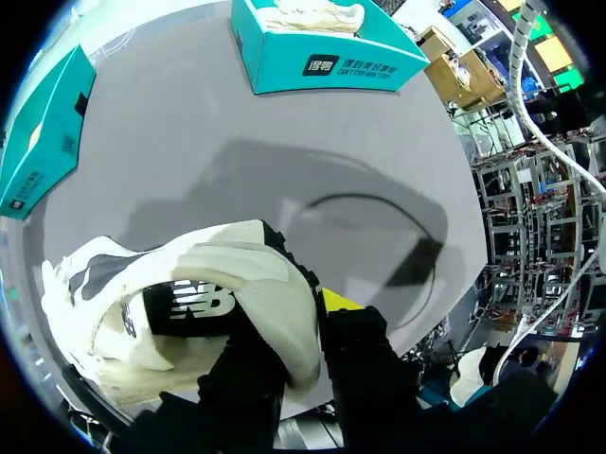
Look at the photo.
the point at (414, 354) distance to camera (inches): 43.0
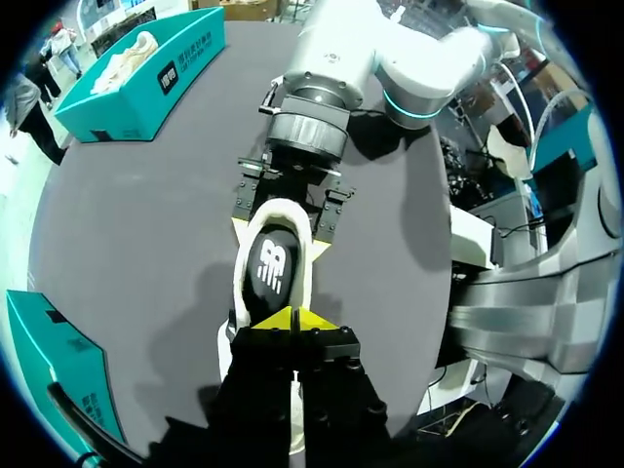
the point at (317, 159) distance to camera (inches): 6.3
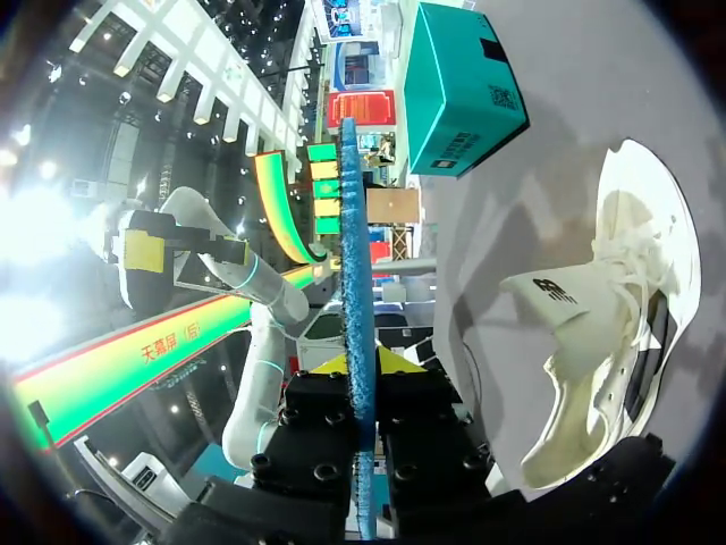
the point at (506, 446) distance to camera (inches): 11.3
